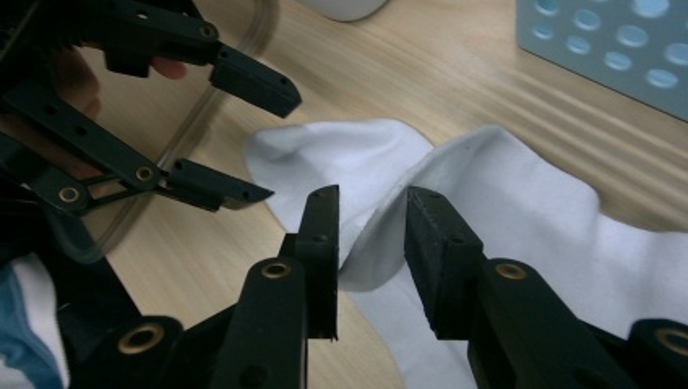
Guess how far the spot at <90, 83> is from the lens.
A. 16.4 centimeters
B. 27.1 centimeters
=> A. 16.4 centimeters
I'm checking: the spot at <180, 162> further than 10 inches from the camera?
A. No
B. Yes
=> A. No
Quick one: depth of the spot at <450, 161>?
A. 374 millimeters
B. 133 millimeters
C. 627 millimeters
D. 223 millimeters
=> B. 133 millimeters
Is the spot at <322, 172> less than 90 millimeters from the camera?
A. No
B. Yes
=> A. No
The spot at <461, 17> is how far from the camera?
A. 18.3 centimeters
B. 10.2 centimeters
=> A. 18.3 centimeters
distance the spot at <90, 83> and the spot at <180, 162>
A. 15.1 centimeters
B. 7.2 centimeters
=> B. 7.2 centimeters
